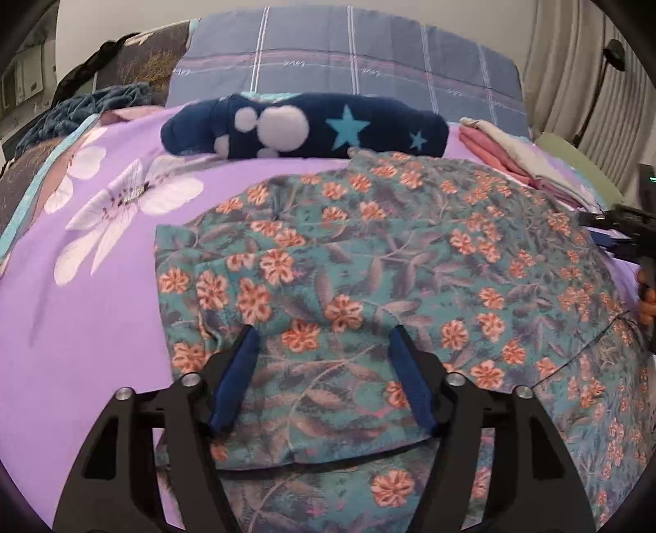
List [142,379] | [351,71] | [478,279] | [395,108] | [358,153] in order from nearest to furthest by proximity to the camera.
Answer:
[142,379], [478,279], [358,153], [395,108], [351,71]

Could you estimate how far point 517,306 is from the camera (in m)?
0.130

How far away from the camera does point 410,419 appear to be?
0.288ft

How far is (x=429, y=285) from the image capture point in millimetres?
138

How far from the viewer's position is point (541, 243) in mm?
183

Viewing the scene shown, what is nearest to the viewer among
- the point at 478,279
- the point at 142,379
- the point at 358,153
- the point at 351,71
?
the point at 142,379

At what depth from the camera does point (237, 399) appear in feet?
0.261

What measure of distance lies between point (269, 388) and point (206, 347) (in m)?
0.034

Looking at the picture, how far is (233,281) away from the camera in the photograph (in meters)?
0.121

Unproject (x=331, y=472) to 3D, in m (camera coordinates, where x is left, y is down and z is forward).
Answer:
(-0.002, 0.079, 0.073)

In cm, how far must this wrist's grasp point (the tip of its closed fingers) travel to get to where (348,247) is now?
5.1

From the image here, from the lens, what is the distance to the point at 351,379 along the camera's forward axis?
0.101 m

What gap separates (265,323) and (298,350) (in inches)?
0.79

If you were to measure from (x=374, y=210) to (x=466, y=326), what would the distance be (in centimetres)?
10.2

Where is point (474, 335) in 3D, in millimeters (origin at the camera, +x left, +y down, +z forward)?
(-79, 37, 117)

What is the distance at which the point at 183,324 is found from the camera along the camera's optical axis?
10.4 cm

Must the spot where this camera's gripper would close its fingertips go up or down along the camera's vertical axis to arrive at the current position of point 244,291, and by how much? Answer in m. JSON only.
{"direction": "up", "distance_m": 0.023}

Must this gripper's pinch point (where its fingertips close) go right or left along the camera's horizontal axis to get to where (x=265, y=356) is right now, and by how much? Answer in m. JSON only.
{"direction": "left", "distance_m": 0.027}

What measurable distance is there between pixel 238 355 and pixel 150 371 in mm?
62

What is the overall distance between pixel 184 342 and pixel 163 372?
0.086 feet

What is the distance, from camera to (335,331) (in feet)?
0.383

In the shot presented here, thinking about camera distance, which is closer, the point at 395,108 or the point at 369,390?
the point at 369,390

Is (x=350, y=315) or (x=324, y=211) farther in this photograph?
(x=324, y=211)

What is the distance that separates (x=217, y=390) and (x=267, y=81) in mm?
789

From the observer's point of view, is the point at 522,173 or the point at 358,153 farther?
the point at 522,173

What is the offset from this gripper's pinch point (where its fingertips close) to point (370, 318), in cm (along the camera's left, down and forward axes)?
(-2.1, -1.0, -1.2)

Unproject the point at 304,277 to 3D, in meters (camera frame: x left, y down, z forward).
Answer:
(0.012, 0.005, 0.129)
